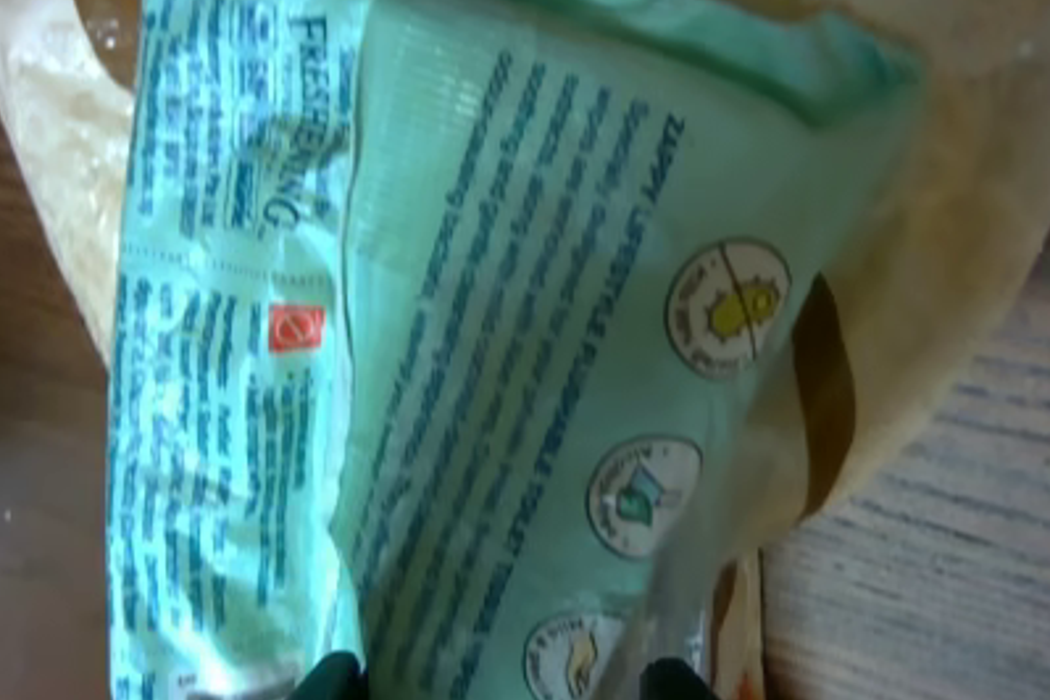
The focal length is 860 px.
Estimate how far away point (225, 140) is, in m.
0.079
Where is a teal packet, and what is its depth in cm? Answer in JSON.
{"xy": [511, 175], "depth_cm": 7.0}
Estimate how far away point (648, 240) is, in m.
0.071
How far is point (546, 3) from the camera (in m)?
0.071
